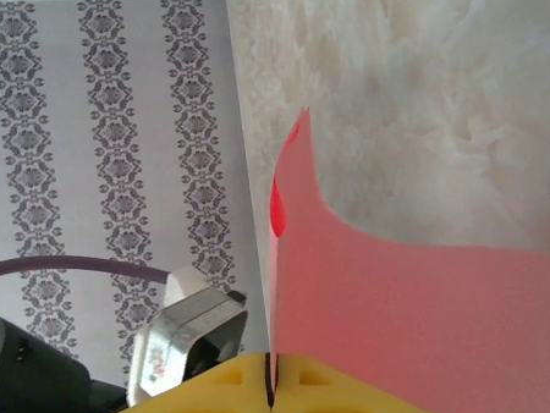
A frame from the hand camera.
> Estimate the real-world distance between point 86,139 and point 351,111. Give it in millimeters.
The segment joining point 86,139 and point 351,111 has a length of 557 mm.
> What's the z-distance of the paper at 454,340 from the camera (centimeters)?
The camera sees the paper at 454,340 at a depth of 16.1 cm.
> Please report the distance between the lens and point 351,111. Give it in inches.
The z-distance from the camera to point 351,111 is 13.8 in.
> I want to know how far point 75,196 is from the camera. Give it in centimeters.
Seen from the camera, point 75,196 lies at a depth of 76.8 cm.
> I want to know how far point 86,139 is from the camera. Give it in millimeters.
The z-distance from the camera to point 86,139 is 772 mm.
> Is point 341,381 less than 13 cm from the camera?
Yes.
